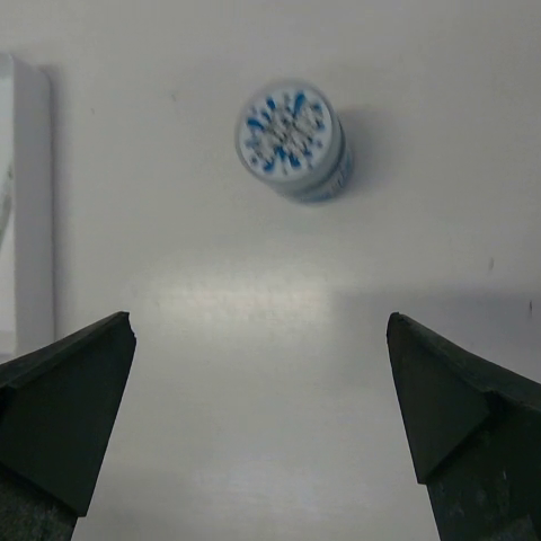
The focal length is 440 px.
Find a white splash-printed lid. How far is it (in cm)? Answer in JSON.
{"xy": [286, 130], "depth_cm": 25.7}
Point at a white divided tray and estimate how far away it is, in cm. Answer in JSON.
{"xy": [16, 276], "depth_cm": 35.8}
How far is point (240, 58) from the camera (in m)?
0.34
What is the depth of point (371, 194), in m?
0.31
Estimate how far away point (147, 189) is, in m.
0.36
